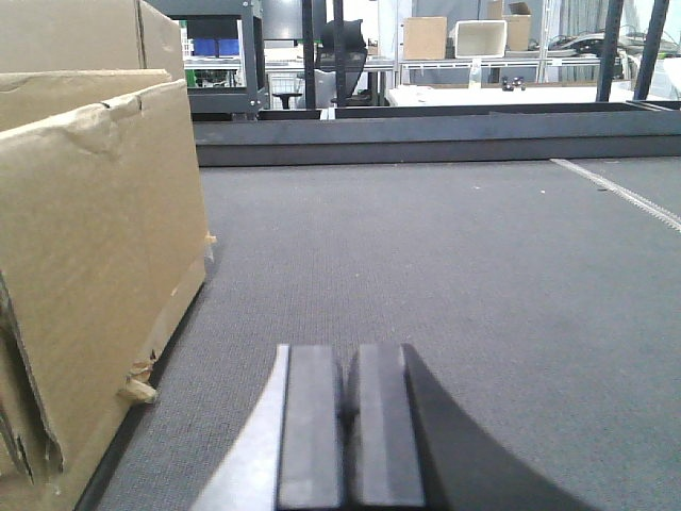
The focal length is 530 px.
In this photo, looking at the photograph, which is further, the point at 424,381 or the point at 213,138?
the point at 213,138

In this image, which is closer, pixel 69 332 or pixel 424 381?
pixel 424 381

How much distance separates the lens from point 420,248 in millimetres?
584

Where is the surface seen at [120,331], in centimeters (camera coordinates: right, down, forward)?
(-12.9, 5.6, 31.3)

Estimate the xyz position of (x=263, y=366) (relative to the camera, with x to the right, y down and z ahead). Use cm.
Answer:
(-5.6, 9.6, 38.9)

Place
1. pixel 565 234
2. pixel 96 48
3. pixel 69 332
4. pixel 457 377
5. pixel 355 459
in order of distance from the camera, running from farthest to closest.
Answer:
pixel 96 48 → pixel 565 234 → pixel 457 377 → pixel 69 332 → pixel 355 459

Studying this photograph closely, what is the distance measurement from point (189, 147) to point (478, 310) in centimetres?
28.7

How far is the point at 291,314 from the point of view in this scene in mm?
458

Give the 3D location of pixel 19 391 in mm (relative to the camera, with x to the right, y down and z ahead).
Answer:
(-133, 65, 222)

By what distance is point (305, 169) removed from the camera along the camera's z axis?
0.91 m

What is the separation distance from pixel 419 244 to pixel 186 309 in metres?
0.26

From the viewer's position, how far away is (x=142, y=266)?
1.134 feet

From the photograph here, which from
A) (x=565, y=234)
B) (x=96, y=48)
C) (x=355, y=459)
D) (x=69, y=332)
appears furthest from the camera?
(x=96, y=48)

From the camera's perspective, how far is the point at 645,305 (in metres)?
0.45

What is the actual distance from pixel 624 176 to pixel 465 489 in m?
0.90

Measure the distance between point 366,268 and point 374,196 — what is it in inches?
9.46

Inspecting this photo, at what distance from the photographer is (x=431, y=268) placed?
1.750ft

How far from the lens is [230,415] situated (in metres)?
0.34

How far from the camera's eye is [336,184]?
32.35 inches

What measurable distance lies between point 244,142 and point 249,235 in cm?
37.3

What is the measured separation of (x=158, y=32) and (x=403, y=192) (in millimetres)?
576

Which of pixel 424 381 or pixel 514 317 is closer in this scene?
pixel 424 381

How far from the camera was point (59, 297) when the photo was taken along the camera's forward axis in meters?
0.24
